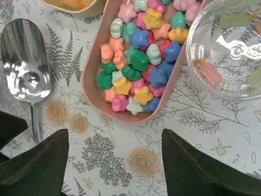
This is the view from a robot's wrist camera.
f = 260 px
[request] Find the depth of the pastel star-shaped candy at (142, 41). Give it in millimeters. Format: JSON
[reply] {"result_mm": 288}
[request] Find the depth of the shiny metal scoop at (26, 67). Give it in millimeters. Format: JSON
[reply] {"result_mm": 375}
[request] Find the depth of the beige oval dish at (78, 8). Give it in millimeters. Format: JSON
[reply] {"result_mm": 324}
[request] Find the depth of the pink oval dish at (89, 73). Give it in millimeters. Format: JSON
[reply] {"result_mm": 318}
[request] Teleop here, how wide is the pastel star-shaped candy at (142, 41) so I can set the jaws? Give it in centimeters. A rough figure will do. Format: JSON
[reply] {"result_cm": 2}
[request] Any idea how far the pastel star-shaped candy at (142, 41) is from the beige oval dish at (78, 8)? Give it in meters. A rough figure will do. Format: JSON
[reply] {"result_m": 0.10}
